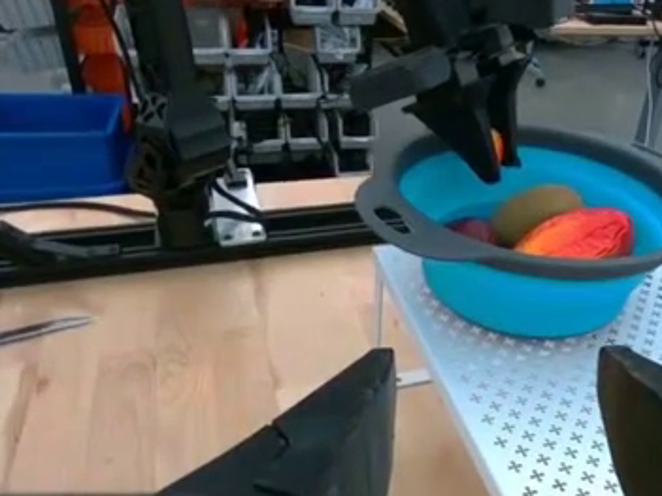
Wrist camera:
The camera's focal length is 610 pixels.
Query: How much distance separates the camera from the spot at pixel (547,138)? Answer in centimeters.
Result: 45
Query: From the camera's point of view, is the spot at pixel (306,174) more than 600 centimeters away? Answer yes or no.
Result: no
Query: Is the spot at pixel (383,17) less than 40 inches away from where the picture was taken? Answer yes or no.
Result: no
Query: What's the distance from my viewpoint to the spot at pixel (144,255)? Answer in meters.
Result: 0.68
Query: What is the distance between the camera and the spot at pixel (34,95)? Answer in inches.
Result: 96
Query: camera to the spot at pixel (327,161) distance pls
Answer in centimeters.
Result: 245
